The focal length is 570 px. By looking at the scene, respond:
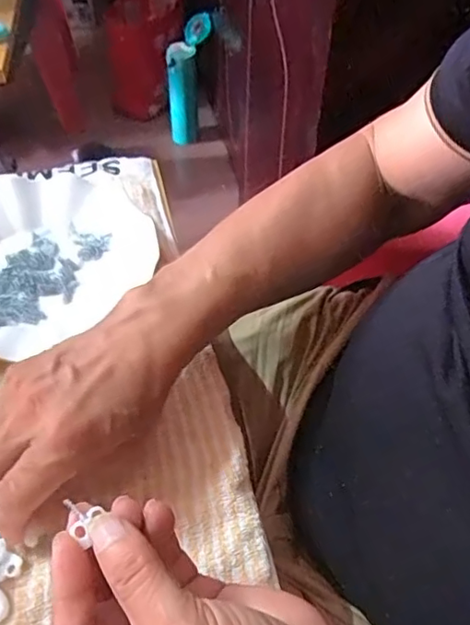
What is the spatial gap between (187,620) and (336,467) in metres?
0.237

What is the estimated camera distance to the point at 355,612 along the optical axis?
13.74 inches

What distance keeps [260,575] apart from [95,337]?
16.5 cm

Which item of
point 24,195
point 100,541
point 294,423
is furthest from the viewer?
point 24,195

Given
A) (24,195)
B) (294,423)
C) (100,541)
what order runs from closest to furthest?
(100,541), (294,423), (24,195)

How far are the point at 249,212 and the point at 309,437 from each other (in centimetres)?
17.6

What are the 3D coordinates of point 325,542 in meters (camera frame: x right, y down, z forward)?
(0.065, 0.165, 0.385)

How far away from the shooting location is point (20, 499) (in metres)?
0.275

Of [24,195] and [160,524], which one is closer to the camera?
[160,524]

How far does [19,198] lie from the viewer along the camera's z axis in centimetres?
49.0

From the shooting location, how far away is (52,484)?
10.99 inches

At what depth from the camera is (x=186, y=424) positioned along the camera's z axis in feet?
1.204

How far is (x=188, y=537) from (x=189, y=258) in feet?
0.572

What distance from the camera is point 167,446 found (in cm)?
35.6

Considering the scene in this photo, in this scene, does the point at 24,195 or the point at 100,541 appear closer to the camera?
the point at 100,541

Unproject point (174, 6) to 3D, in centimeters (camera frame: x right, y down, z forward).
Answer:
(-14.7, -72.6, 151.7)

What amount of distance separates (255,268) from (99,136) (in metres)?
1.255

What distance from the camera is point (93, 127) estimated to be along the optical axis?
149.4 centimetres

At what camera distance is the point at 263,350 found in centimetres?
47.0

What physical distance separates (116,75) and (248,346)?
122.1 cm

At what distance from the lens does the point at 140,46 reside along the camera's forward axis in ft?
4.916

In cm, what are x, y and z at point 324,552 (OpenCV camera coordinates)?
(6.3, 17.1, 38.0)

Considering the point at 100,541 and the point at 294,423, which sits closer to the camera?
the point at 100,541
